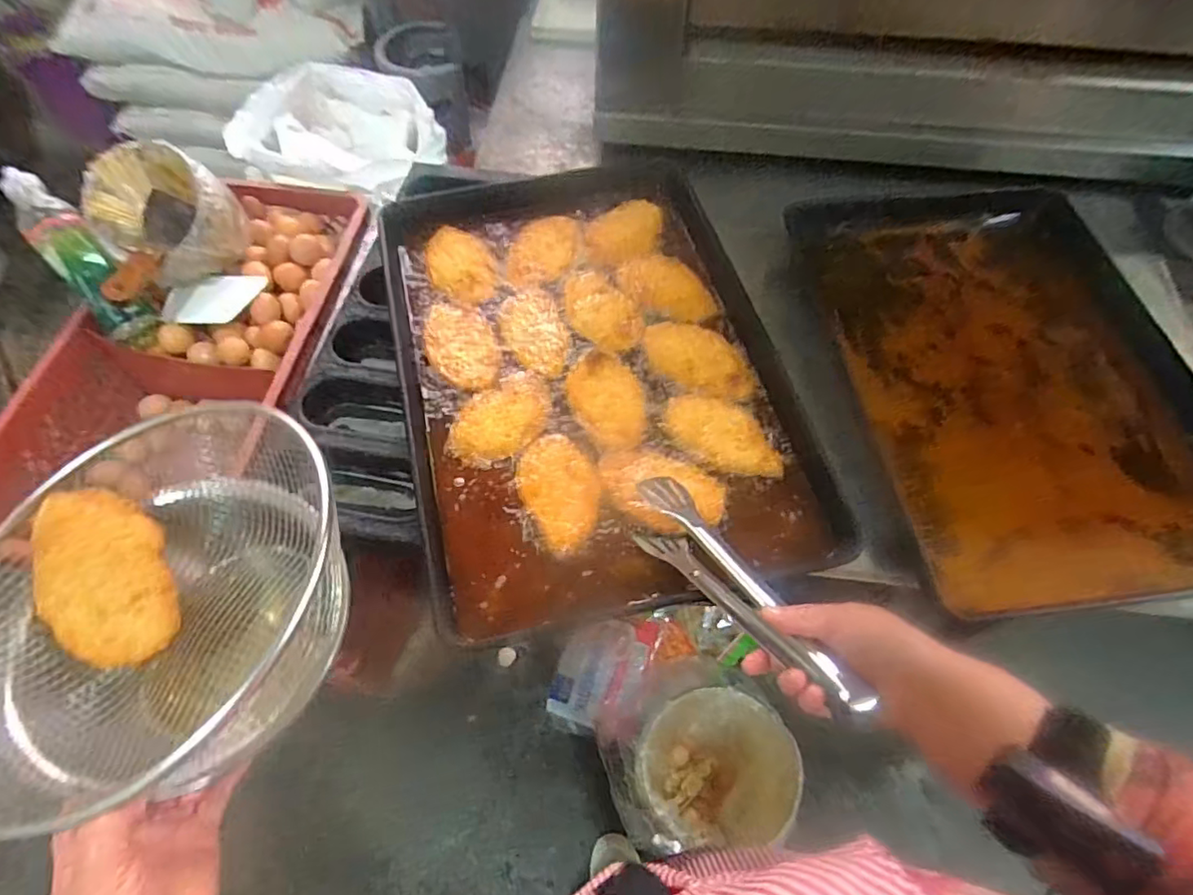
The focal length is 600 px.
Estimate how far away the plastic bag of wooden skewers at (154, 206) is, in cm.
83.2
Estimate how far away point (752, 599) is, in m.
0.462
